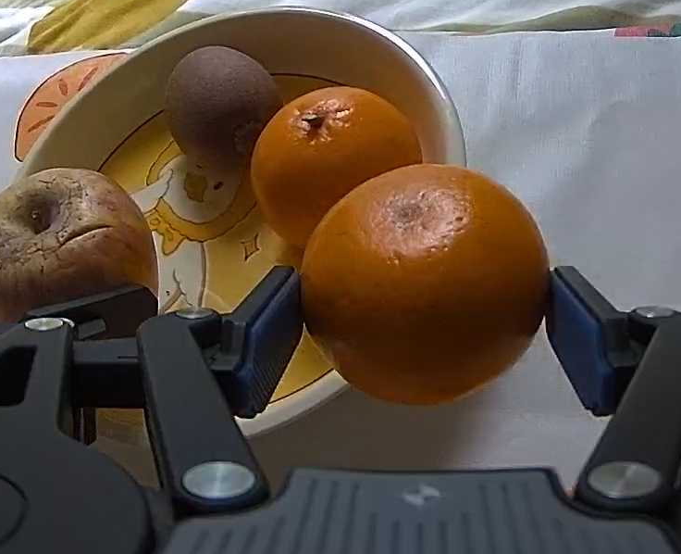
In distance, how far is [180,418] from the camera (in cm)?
7.7

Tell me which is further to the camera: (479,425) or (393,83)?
(393,83)

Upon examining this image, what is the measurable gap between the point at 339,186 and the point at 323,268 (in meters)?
0.094

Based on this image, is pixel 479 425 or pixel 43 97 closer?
pixel 479 425

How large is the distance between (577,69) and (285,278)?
0.200 metres

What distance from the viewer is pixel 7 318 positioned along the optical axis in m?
0.206

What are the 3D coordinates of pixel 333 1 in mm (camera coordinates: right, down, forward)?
(-9, -255, 608)

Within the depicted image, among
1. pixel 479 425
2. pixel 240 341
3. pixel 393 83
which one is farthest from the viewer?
pixel 393 83

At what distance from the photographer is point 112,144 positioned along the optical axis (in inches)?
12.39

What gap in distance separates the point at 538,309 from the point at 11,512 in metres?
0.101

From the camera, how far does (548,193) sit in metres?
0.253

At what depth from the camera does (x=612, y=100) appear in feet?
0.863

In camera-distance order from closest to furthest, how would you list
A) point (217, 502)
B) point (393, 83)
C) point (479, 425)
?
1. point (217, 502)
2. point (479, 425)
3. point (393, 83)

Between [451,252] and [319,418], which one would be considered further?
[319,418]

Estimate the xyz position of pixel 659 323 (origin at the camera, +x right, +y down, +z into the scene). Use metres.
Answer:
(0.047, 0.009, 0.095)

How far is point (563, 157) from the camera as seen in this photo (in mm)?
258

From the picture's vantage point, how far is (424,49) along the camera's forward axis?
1.021 ft

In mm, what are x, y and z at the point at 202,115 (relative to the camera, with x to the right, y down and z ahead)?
(-57, -64, 273)

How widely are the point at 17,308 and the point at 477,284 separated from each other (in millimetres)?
152

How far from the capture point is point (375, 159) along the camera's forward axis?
22.3cm

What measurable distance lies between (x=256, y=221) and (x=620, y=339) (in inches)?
7.70

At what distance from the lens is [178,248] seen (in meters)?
0.283
